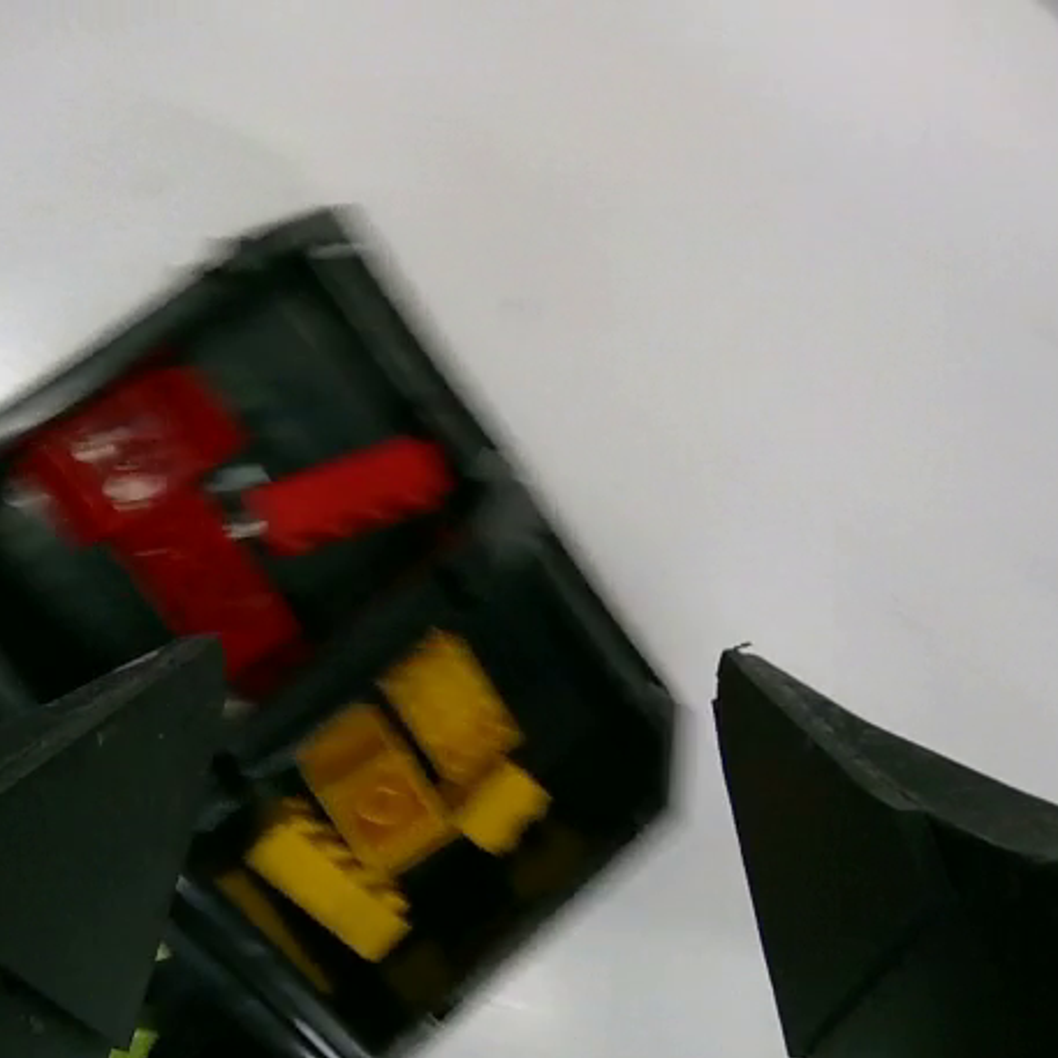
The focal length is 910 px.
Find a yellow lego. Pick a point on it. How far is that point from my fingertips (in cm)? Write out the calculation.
Where the fingertips would meet: at (463, 665), depth: about 14.9 cm
Yellow lego: at (297, 855), depth: about 32.6 cm
Forward = object depth - fingertip depth = 32.6 - 14.9 = 17.7 cm
Right of the fingertips: about -6.7 cm
Down from the fingertips: about 8.8 cm
Distance = sqrt(forward^2 + right^2 + down^2) = sqrt(17.7^2 + (-6.7)^2 + 8.8^2) = 20.9 cm
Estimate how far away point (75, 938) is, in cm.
10.1
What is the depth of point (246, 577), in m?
0.317
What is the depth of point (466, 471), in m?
0.324
